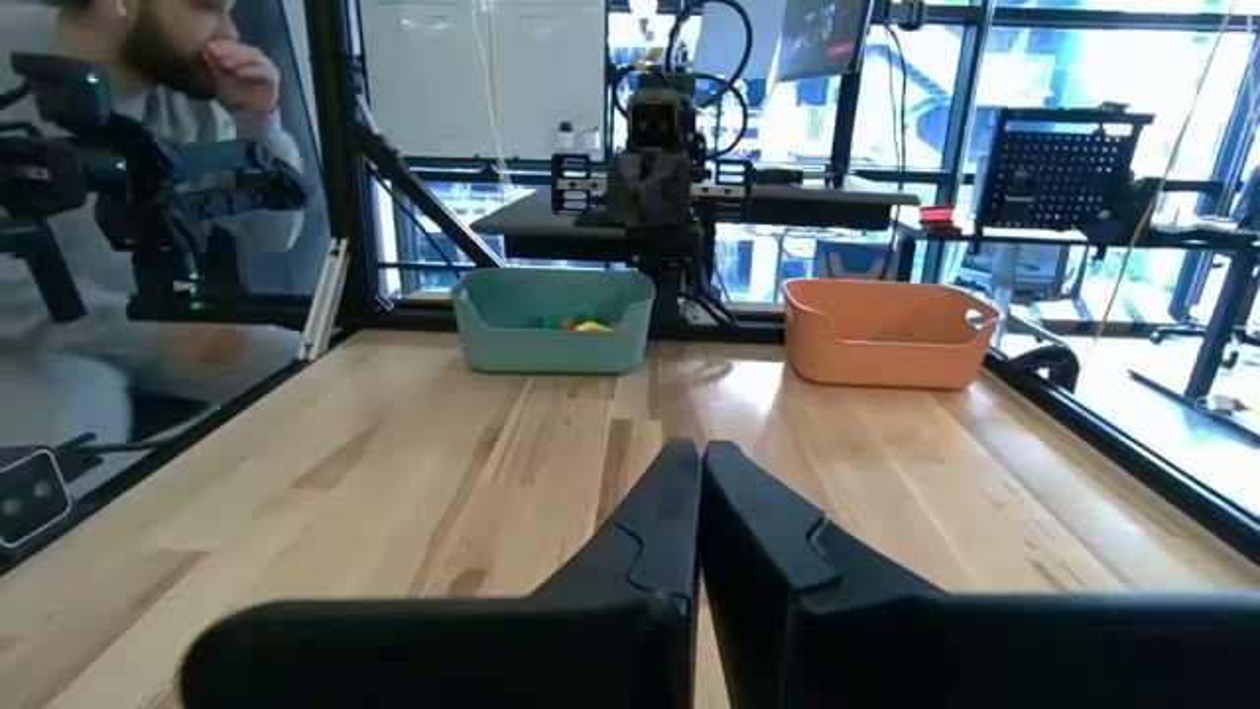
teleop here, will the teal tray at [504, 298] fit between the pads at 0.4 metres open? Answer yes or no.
Yes.

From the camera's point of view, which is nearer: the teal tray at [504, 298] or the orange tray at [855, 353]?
The orange tray.

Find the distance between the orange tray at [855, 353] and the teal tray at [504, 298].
0.380 metres.

